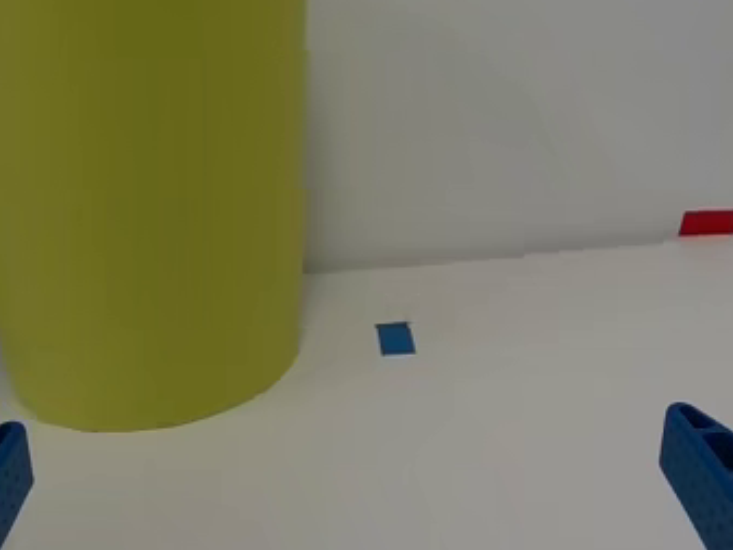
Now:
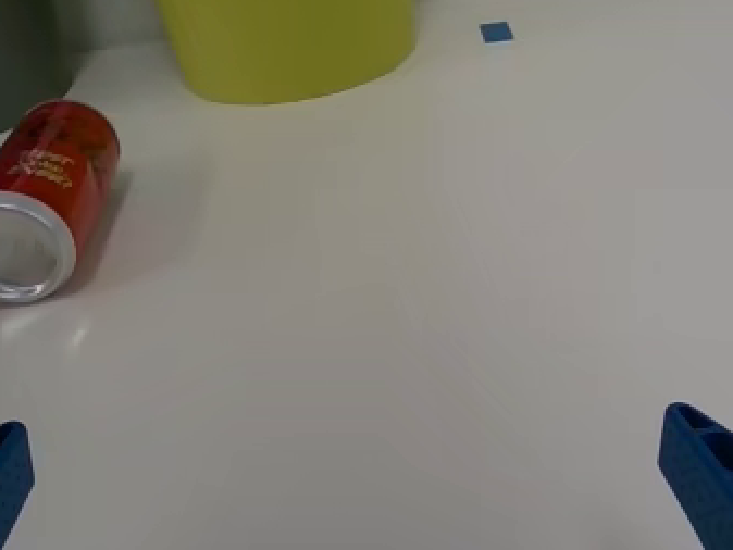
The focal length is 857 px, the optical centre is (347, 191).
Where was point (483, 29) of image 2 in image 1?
[381, 331]
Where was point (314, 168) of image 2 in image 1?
out of view
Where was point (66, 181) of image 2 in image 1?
out of view
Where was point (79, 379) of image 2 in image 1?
out of view
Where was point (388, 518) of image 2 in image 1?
out of view
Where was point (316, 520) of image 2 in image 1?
out of view
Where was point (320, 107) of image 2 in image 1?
[176, 444]
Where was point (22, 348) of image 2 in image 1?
out of view
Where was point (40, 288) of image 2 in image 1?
out of view
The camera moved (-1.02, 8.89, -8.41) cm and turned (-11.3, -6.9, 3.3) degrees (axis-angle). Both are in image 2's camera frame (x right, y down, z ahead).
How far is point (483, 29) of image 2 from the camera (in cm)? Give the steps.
In image 1: (381, 331)
Lens distortion: small
With the camera's turn undone = (381, 331) rotated by (11.3, 6.9, -3.3) degrees = (488, 156)
Parallax in y = 156 - 29 = 127 px
Pixels from centre = 156 - 191 = -35 px
Depth = (focal length · move down - pixels from centre · move ahead) / parallax = (857 · 8.89 - (-35) · (-8.41)) / 127 = (7618.73 - 294.35) / 127 = 7324.38 / 127 = 57.7 cm
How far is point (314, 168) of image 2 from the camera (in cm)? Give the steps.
In image 1: out of view, so can't triangulate
Estimated depth ≈ 43.1 cm
